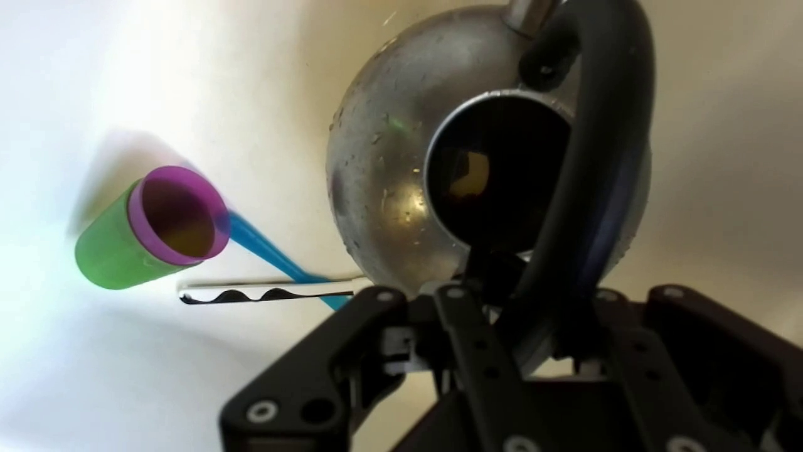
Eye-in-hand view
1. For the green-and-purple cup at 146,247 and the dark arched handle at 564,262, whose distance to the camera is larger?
The more distant is the green-and-purple cup.
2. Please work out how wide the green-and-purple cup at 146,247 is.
6.7 cm
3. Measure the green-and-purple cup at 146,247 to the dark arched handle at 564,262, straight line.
Approximately 30.7 cm.
